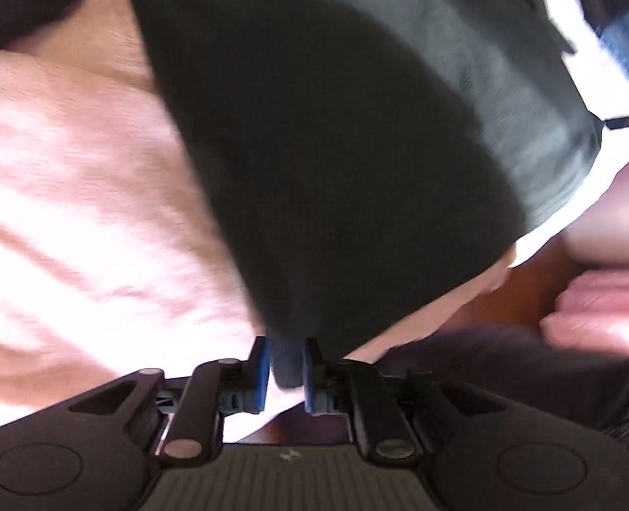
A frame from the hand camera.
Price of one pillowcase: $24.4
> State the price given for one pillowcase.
$24.4
> Can you tell how far the spot at [48, 230] is from the camera? Use a full sentence.
The spot at [48, 230] is at a depth of 7.1 inches.
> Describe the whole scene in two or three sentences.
A robot-style gripper reaches in from the bottom of the view toward the pointed corner of a dark grey or black cloth. Soft pale pink fabric lies on the left, and more pink and dark material can be seen on the right. Bright light falls across the scene, with a shadow over part of the dark cloth.
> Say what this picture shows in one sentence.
A black gripper with blue-edged fingertips is at the corner of a dark piece of fabric lying over pale pink cloth.
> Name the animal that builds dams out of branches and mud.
The beaver
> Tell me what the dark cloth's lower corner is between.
The gripper's two fingertips
> What's the depth of the point seen at [44, 181] in this frame? Use a full sentence.
The camera is separated from the point seen at [44, 181] by 6.9 inches.
